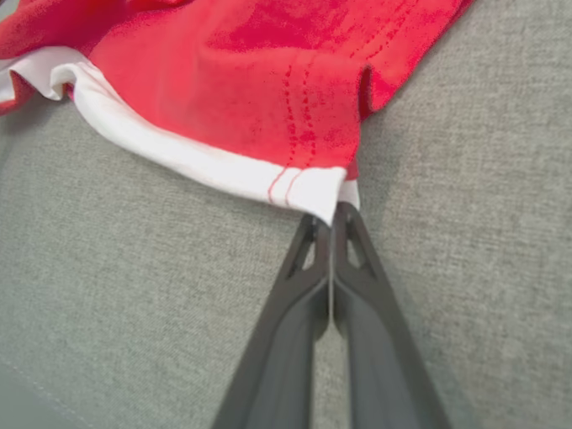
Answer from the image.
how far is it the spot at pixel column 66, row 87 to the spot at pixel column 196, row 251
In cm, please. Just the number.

13.6

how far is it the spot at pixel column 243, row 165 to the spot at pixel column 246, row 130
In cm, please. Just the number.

1.0

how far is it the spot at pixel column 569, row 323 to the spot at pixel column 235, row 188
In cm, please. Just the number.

8.7

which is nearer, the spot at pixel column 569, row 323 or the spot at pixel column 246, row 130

spot at pixel column 569, row 323

